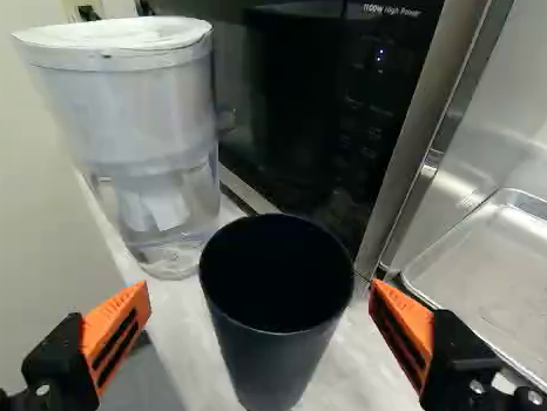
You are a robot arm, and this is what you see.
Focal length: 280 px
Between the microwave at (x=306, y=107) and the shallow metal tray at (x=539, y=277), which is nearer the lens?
The microwave
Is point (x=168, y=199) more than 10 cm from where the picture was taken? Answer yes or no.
Yes
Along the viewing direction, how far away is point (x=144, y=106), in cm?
19.9 cm
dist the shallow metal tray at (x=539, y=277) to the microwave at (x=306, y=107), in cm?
38.5 cm
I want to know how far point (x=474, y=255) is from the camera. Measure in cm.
39.7 cm
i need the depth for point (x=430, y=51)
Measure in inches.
6.5 in
